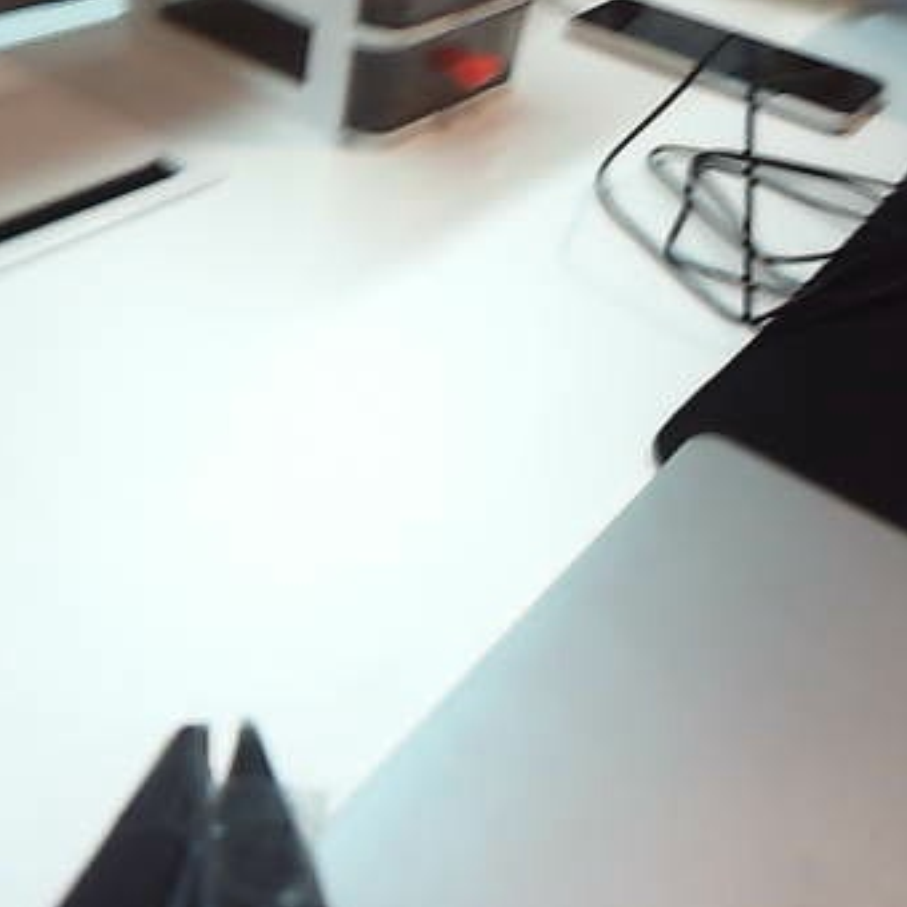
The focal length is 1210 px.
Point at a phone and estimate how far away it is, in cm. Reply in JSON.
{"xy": [828, 97], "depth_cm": 64.0}
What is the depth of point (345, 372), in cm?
40.3
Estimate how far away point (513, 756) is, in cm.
26.2
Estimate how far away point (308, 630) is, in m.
0.310
